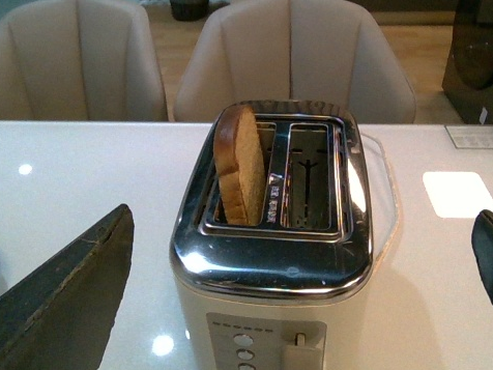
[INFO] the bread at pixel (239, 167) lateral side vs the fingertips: left
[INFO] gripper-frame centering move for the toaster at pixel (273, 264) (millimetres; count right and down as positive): (-5, 149)
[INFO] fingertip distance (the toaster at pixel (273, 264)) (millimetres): 191
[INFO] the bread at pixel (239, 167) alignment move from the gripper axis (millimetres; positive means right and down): (-32, 124)
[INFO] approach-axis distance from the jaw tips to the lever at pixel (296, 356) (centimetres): 9
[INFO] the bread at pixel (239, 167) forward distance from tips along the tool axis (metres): 0.20
